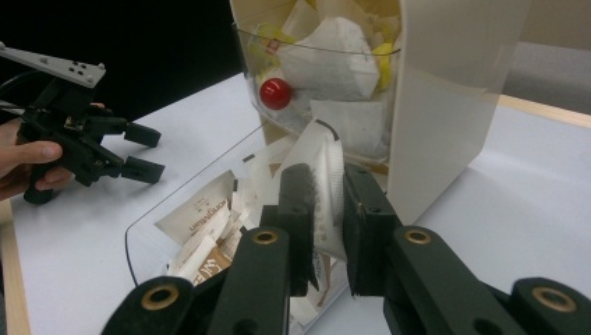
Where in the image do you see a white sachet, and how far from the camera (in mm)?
x=321, y=183, 98 millimetres
